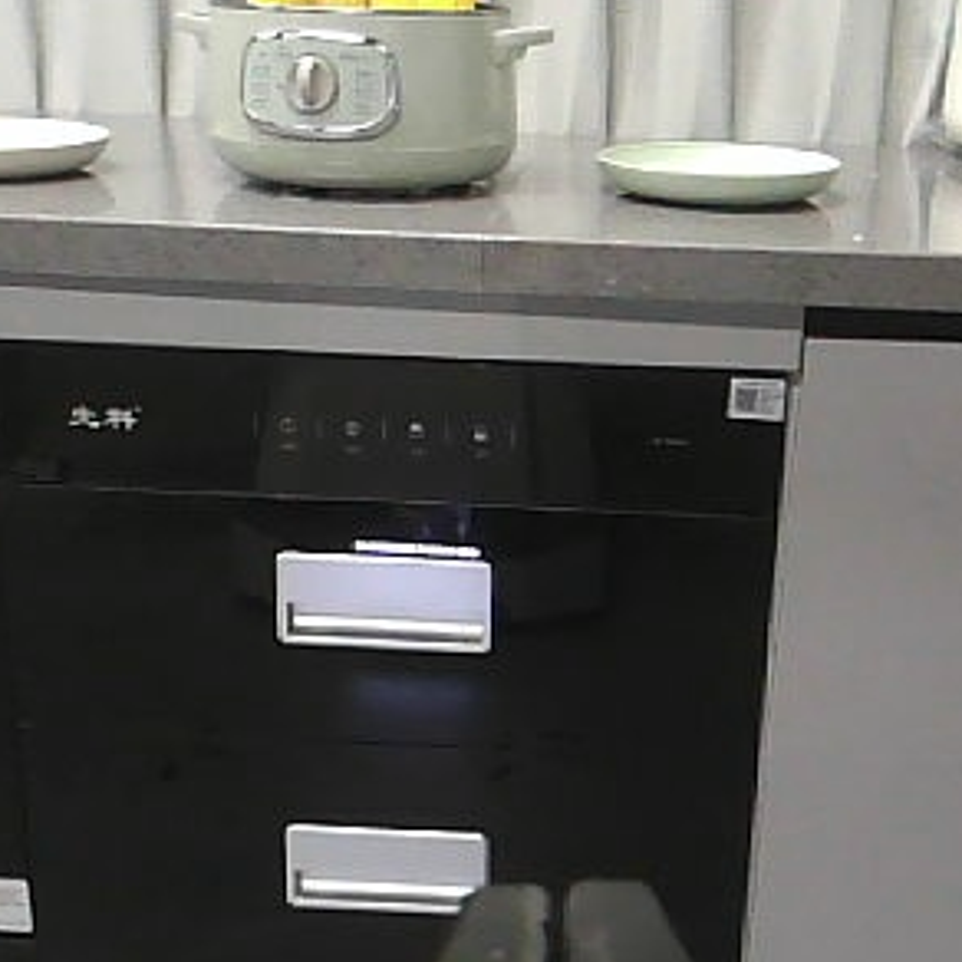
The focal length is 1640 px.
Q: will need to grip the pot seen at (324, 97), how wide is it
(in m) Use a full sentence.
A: The estimated width of the pot seen at (324, 97) is 0.123 m.
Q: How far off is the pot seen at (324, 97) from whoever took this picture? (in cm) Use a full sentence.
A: The pot seen at (324, 97) sits 119.8 cm from the camera.
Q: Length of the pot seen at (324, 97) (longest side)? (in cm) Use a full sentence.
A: Lengthwise, the pot seen at (324, 97) comes in at around 24.1 cm.
